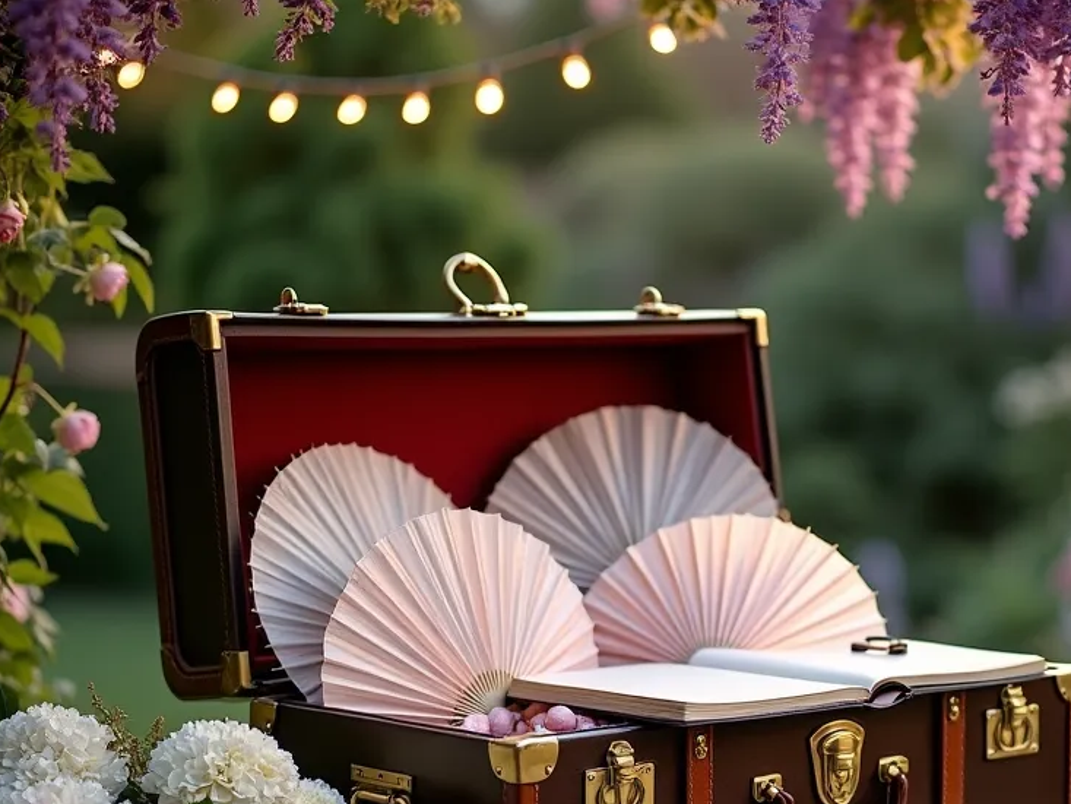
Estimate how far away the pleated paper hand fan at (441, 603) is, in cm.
248.2
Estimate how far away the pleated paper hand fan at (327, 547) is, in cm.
260.7
